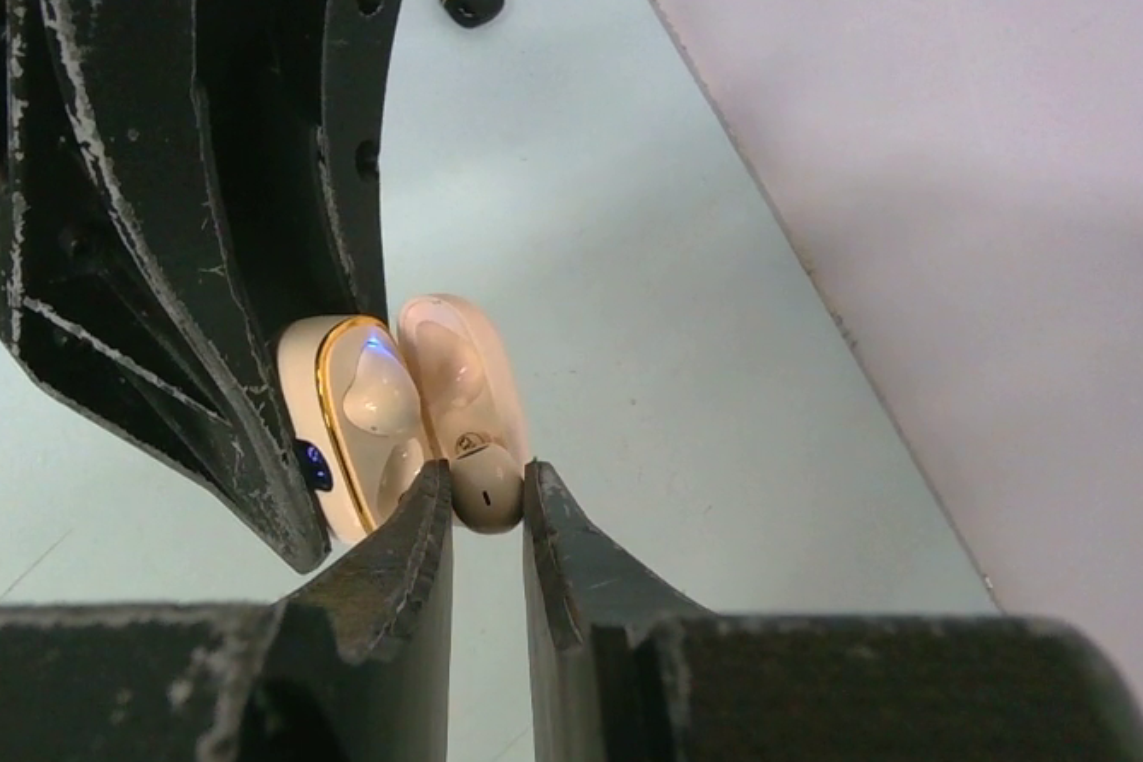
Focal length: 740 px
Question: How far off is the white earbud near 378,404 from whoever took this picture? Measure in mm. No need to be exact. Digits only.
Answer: 140

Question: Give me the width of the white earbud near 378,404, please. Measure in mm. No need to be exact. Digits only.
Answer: 14

